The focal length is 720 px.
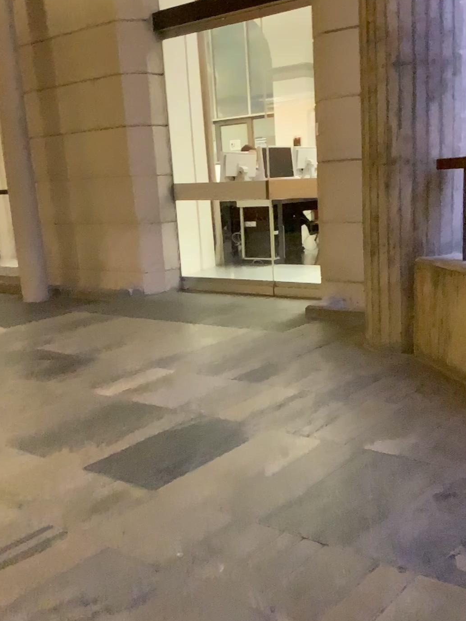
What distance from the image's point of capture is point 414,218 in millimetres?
3392

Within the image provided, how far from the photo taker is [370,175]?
353 centimetres

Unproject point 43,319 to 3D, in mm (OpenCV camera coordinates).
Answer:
(-1303, 67, 4992)

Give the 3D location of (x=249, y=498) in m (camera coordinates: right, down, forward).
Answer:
(0.05, 0.55, 2.07)

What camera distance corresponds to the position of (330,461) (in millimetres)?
2299

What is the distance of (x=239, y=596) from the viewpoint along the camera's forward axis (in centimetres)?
158

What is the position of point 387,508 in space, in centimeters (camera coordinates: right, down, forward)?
(43, 55, 195)

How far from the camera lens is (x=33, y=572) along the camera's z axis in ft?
5.70

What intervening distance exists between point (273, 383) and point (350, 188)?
180 cm

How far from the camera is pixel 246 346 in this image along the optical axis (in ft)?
12.8

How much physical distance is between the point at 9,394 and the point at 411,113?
2238 millimetres

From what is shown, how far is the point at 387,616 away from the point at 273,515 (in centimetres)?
54

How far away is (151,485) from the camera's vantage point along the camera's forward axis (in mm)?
2213

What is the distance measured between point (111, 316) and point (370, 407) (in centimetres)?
258

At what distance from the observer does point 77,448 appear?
8.44 ft

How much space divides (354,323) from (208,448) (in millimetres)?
2060

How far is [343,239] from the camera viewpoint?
4.63 m

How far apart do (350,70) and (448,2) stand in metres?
1.00
